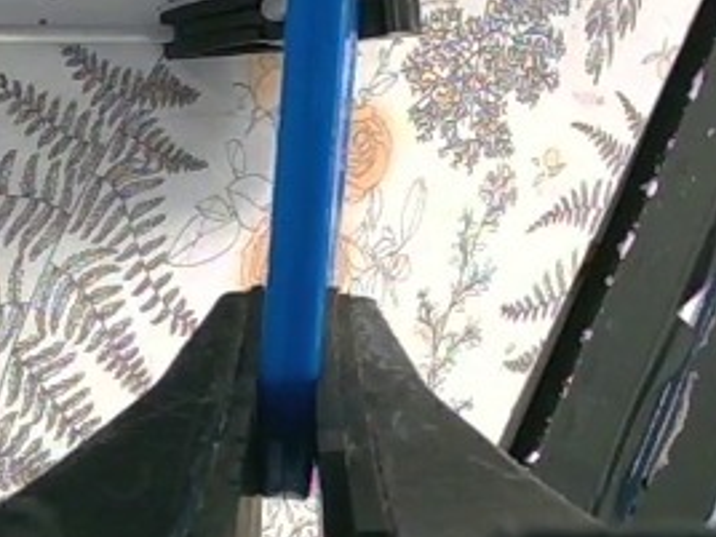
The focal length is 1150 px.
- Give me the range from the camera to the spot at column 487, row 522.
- 7.6 centimetres
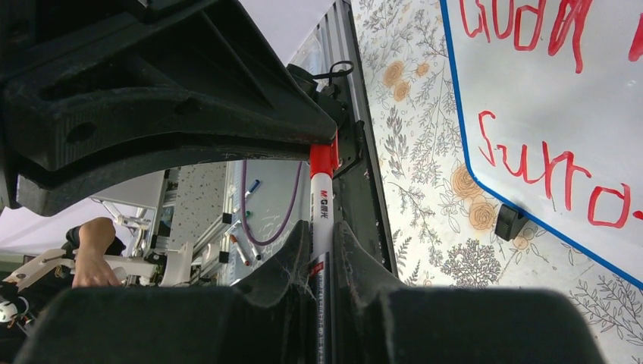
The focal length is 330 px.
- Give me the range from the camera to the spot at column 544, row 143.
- 20.4 centimetres
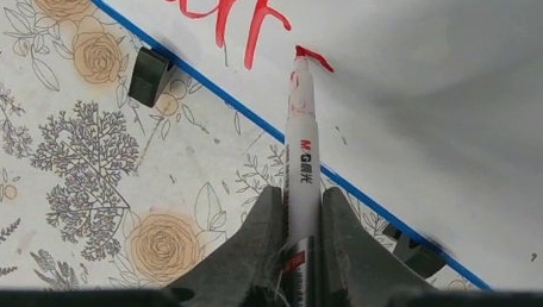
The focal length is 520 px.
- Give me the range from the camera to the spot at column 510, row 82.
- 13.7 centimetres
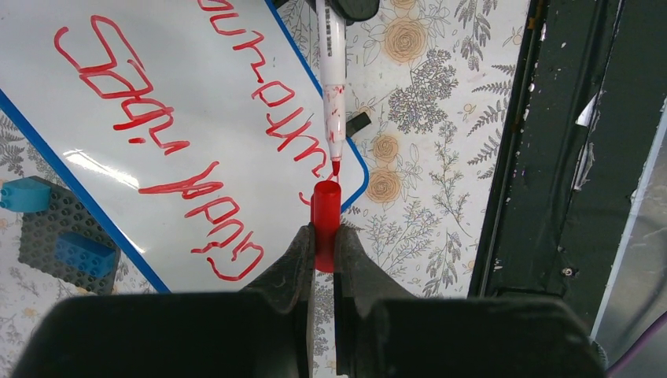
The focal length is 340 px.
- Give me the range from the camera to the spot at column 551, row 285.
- 37.6 centimetres
